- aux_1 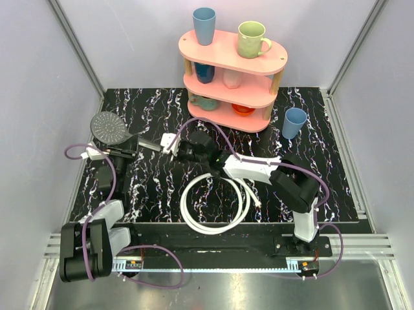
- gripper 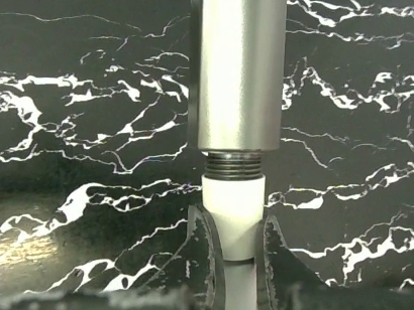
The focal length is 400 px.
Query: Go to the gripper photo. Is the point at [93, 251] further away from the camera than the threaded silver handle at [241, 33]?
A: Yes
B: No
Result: A
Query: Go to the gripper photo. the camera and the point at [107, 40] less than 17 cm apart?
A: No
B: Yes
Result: A
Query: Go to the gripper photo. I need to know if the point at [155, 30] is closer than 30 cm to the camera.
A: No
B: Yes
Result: A
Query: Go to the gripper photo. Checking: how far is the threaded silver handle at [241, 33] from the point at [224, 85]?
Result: 1.7 cm
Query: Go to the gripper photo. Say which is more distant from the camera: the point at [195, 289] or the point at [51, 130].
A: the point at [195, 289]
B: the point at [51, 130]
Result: B
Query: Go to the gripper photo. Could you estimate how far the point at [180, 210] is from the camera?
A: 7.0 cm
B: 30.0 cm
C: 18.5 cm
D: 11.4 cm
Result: B
